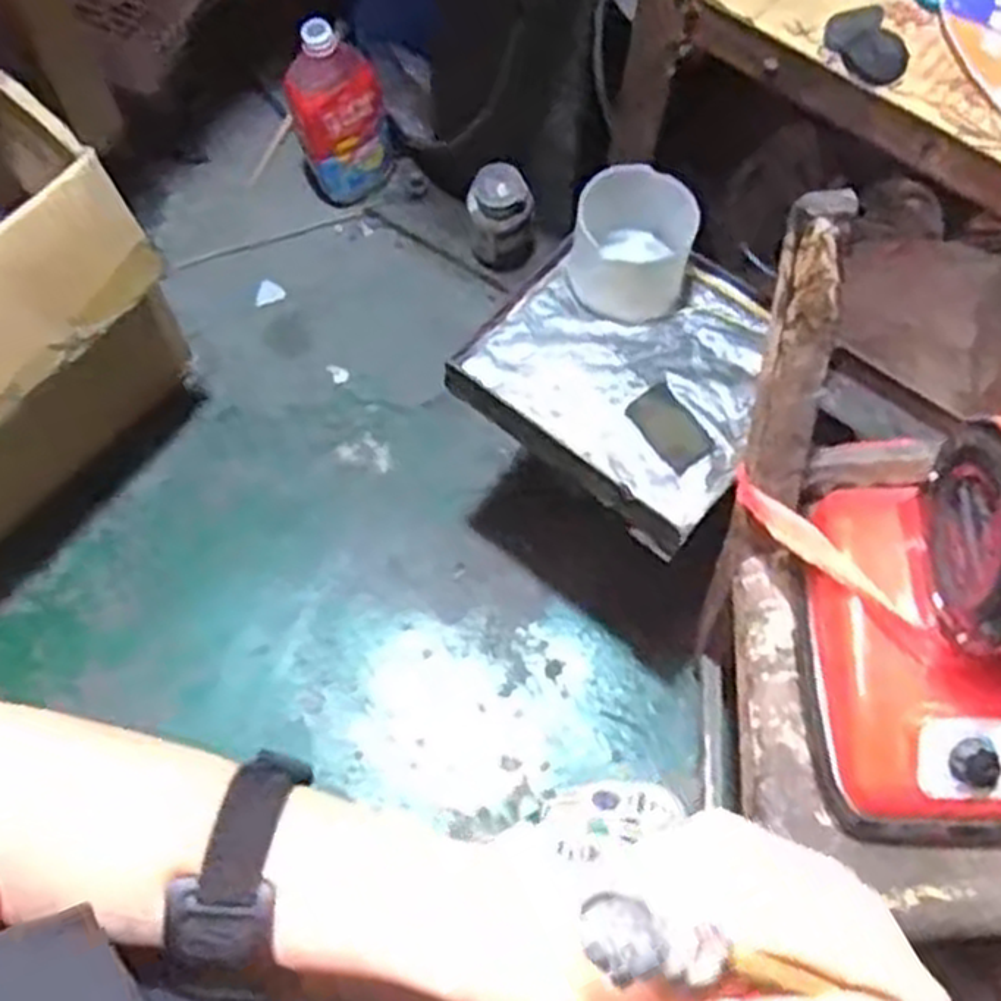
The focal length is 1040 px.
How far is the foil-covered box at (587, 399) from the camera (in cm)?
80.7
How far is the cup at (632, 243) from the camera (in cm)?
79.8
